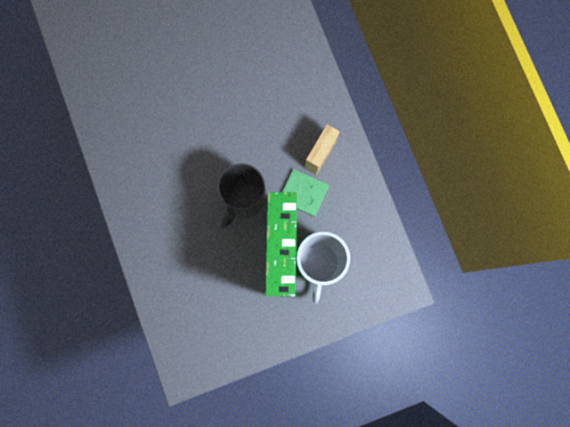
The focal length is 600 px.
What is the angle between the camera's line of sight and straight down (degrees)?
8°
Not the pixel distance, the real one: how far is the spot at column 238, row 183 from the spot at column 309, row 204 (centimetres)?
14.6 cm
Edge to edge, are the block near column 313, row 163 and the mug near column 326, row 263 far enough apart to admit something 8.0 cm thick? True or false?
true
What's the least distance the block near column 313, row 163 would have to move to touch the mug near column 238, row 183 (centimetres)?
8.9 cm
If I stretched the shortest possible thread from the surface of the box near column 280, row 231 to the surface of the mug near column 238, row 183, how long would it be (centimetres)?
1.5 cm
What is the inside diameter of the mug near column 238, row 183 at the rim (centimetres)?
8.0 cm
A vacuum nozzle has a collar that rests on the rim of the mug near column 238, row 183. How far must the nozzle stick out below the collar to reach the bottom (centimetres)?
10.8 cm
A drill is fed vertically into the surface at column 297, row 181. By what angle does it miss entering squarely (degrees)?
0°
